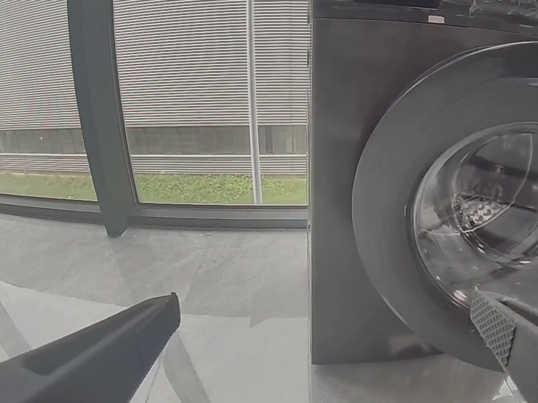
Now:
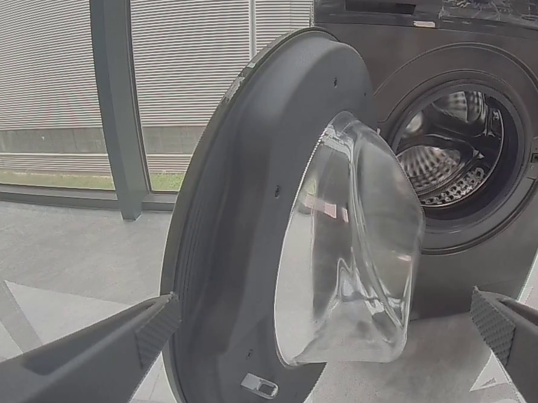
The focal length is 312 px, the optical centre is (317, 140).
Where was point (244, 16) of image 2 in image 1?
[242, 14]
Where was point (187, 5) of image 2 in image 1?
[174, 1]
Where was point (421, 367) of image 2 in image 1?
out of view
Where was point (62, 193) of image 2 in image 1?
[47, 203]
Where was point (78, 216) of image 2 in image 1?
[63, 229]
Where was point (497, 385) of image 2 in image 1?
out of view
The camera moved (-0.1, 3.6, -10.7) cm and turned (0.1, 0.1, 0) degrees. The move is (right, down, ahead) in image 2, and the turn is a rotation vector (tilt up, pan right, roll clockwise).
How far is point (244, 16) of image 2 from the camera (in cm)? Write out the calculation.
Same point in image 1: (242, 14)
Lens distortion: too large to triangulate
Estimated depth: about 108.0 cm
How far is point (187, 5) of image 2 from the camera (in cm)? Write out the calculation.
Same point in image 1: (174, 1)
Lens distortion: too large to triangulate
Estimated depth: about 105.6 cm
